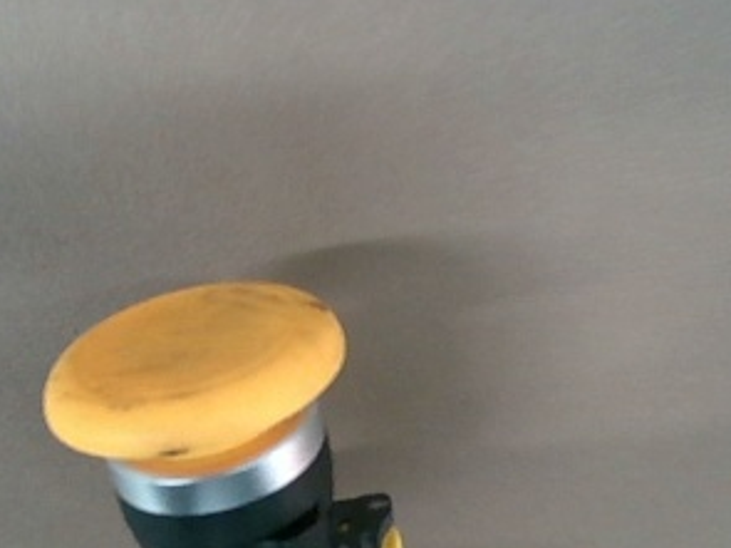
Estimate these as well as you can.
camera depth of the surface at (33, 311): 6.5 inches
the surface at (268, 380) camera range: 4.5 inches
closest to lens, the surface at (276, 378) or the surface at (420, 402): the surface at (276, 378)
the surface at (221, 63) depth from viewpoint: 6.0 inches
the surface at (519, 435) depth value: 6.8 inches
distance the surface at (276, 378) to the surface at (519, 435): 2.8 inches
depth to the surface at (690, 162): 6.2 inches
